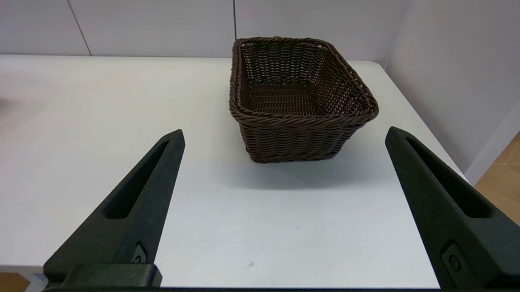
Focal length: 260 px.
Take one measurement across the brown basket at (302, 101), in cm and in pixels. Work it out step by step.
True span ≈ 19.4 cm
Edges: (229, 99), (374, 99)
Apparent span = 374 - 229 = 145 px
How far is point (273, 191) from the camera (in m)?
0.349
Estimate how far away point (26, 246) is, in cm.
28.7
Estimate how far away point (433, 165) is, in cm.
9.6
